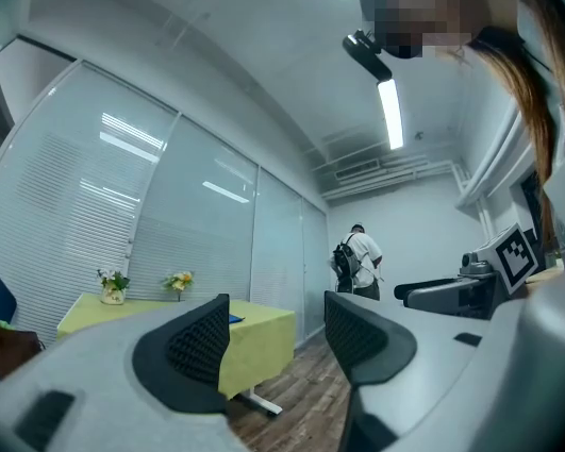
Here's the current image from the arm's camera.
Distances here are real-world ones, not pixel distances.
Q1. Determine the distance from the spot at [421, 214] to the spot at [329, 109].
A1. 2.58 meters

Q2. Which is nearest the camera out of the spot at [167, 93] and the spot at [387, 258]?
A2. the spot at [167, 93]

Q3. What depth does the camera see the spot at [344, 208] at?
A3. 3.54 meters

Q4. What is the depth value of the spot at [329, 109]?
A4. 2.15 meters

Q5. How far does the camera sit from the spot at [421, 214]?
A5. 2.57 meters

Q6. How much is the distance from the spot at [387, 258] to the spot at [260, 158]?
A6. 2.84 meters

